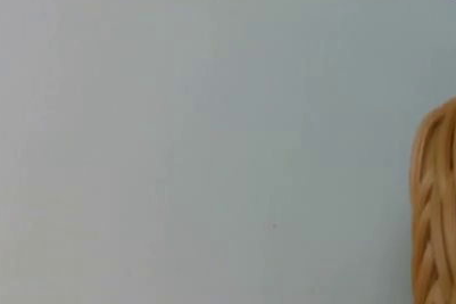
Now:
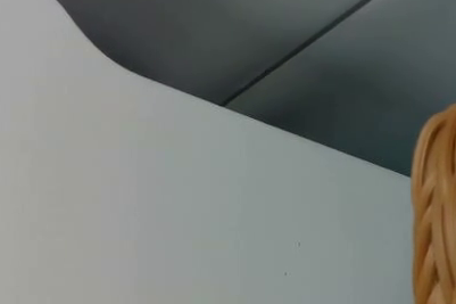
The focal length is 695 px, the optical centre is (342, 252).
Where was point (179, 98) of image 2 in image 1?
out of view
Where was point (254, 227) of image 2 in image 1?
[377, 88]
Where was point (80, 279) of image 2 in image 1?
[179, 128]
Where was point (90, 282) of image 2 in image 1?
[191, 134]
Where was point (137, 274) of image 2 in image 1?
[245, 131]
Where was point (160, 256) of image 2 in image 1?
[272, 111]
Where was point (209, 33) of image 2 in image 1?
out of view
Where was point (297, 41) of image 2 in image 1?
out of view
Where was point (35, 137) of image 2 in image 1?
out of view
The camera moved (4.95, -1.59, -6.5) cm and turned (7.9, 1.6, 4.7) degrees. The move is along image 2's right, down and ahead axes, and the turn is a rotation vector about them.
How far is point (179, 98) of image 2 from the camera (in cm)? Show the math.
Match in image 1: out of view, so can't triangulate
Estimated depth ~ 36.4 cm
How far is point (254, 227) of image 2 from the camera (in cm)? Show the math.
Match in image 1: (377, 88)
Lens distortion: small
With the camera's turn undone = (377, 88) rotated by (-7.9, -1.6, -4.7) degrees = (348, 185)
Shift in x = 348 - 254 = 94 px
Pixels from centre = 348 - 342 = 6 px
Depth = (focal length * move right - pixels from centre * move ahead) / shift = (695 * 4.95 - 6 * (-6.5)) / 94 = (3440.25 - (-39)) / 94 = 3479.25 / 94 = 37.0 cm
